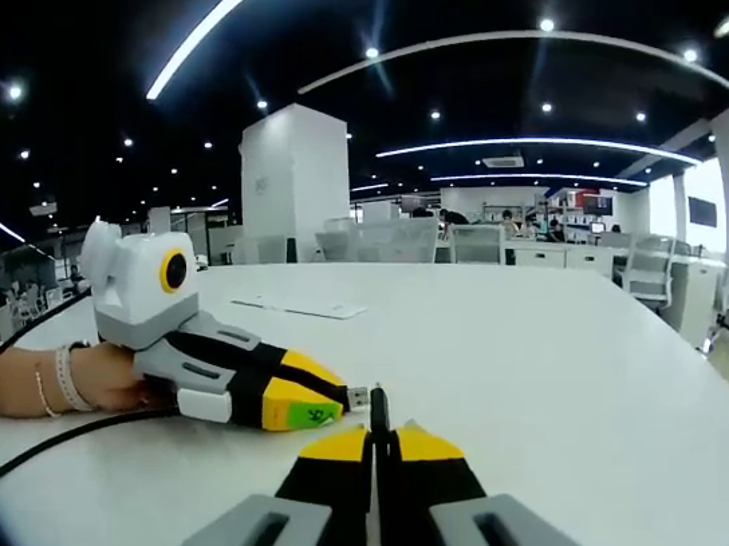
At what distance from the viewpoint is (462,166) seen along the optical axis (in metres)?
5.153

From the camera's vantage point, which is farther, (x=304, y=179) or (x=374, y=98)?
(x=374, y=98)

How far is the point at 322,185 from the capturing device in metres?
3.284

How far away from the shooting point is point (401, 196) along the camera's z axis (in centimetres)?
549.7

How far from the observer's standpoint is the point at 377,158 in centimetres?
540.0

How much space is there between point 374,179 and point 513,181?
9.421 feet

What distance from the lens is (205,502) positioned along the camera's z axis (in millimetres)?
83

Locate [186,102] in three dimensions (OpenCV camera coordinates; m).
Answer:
(-2.322, -2.265, 2.633)

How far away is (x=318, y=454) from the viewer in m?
0.078

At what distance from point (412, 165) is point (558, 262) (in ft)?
13.732

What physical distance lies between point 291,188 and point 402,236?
221.0cm

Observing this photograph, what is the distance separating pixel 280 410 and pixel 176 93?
12.933ft

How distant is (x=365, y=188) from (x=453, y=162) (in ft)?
6.141

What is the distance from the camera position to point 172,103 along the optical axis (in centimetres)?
252.2

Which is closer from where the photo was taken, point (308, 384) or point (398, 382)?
point (308, 384)

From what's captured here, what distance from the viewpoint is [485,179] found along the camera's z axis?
5.120 metres

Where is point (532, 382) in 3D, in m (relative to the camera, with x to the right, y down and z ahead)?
(0.126, 0.080, 0.173)

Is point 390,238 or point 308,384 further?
point 390,238

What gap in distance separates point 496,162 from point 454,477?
5953 millimetres

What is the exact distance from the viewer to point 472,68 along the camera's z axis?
2521mm

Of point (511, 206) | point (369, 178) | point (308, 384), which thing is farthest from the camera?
point (369, 178)

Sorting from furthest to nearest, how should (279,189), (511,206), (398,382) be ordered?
(511,206)
(279,189)
(398,382)

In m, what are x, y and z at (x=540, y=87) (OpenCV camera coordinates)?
(2.208, -2.475, 2.529)
